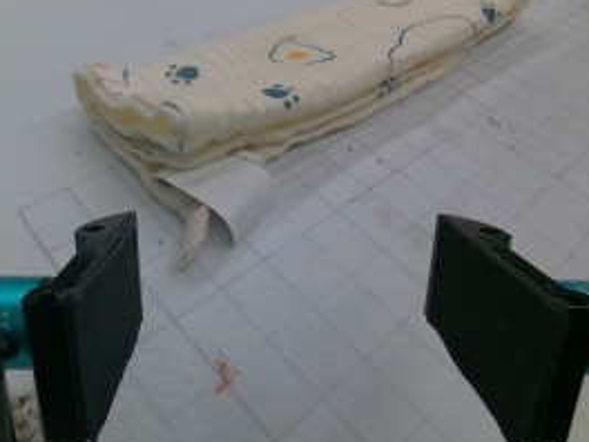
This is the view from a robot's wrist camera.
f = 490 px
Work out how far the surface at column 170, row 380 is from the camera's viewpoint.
About 140 millimeters from the camera.
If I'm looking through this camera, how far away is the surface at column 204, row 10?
The depth is 285 millimeters.
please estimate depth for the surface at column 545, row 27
I'd say 340 millimeters.
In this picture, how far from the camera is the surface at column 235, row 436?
134 millimeters, roughly.
